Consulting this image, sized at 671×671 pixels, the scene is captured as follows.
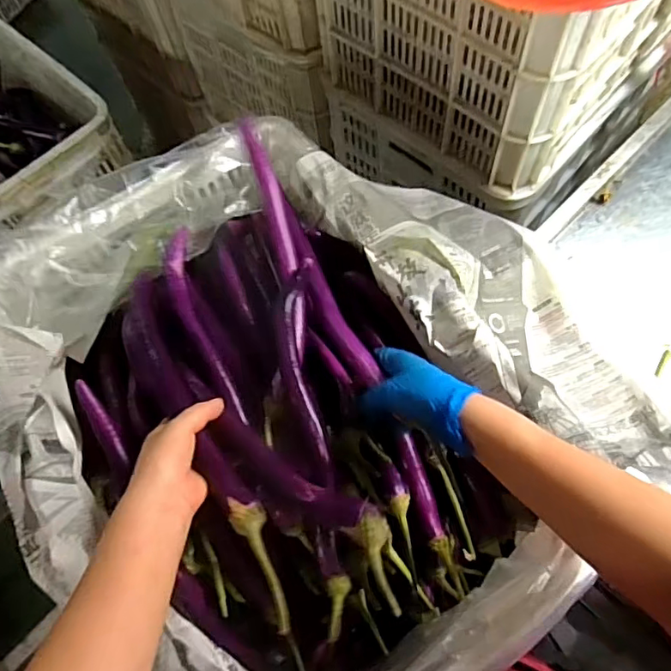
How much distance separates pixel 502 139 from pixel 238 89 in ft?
2.139

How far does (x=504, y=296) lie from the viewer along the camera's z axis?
0.617 metres

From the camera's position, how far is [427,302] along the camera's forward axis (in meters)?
0.539

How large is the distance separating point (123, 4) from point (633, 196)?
112.7 cm

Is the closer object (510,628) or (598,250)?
(510,628)

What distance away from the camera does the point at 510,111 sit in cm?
68.9

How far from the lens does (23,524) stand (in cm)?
48.3

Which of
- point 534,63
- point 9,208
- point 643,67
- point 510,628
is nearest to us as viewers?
point 510,628

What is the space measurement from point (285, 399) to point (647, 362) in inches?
16.02

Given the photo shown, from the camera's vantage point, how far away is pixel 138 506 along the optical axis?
40.7cm

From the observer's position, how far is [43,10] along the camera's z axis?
222.0 centimetres

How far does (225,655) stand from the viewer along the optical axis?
0.489m

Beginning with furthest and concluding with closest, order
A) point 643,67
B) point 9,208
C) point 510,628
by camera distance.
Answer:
point 9,208
point 643,67
point 510,628

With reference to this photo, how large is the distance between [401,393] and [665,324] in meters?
0.385

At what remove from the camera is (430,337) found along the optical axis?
21.12 inches

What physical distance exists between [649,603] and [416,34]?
2.296 feet

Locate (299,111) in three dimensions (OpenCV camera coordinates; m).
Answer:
(-0.061, -0.416, 1.062)

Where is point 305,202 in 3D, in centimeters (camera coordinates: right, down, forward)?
(-3.1, -14.6, 62.3)

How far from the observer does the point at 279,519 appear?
490mm

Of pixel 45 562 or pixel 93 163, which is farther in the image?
pixel 93 163

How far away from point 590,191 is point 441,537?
48.7cm

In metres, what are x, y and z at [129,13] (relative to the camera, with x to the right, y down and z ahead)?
(-0.430, -0.680, 1.250)

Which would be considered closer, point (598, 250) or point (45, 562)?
point (45, 562)
